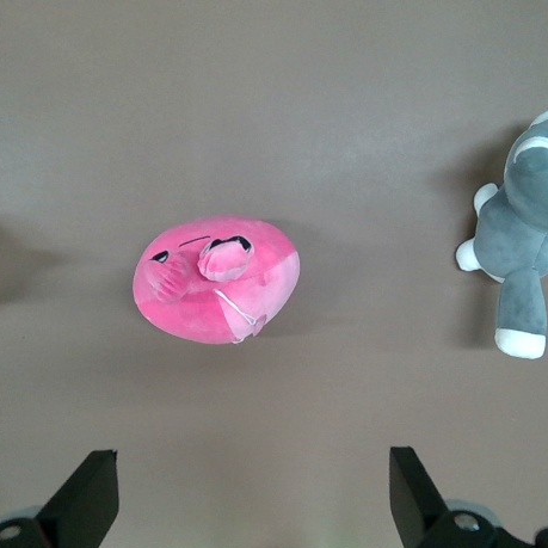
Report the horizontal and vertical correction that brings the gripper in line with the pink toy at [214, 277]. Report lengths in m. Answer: 0.051 left, then 0.039 up
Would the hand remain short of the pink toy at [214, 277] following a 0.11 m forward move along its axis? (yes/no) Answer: yes
